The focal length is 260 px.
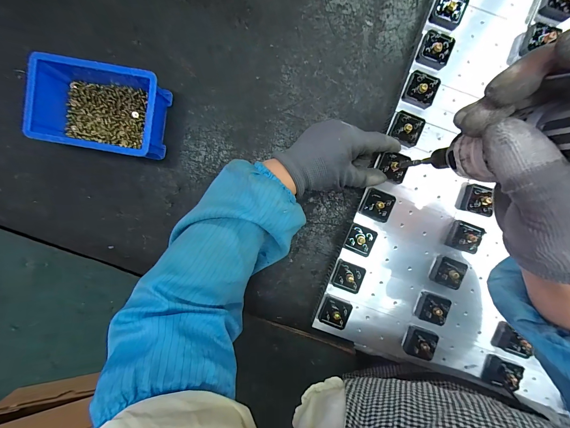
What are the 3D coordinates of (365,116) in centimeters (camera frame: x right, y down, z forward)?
(11.0, -13.3, 36.2)

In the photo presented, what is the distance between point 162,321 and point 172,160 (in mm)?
238

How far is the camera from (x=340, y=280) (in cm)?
34.0

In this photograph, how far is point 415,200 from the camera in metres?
0.343

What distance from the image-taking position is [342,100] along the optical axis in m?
0.358

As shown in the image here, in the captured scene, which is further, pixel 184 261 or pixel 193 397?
pixel 184 261

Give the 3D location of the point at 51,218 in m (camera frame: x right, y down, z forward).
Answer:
(-0.344, 0.006, 0.390)

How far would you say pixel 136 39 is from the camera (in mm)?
366

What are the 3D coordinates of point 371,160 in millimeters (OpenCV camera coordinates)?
(111, -69, 340)

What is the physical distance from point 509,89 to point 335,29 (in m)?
0.290

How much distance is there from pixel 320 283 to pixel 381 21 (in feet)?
1.203

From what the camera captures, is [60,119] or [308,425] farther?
[60,119]

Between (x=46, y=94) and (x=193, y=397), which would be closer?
(x=193, y=397)

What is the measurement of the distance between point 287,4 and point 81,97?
30.6 cm

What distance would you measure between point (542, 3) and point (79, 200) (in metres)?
0.647

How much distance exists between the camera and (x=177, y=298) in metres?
0.239

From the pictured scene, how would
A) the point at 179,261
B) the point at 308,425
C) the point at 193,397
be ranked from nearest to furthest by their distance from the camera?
the point at 193,397, the point at 308,425, the point at 179,261

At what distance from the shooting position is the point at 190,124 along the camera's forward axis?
36.8cm

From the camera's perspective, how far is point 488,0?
0.331 m

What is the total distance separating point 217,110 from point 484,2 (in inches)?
14.37

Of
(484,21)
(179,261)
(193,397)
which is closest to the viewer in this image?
(193,397)

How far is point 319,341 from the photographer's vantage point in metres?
0.388

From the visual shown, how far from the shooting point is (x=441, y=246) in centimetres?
34.7
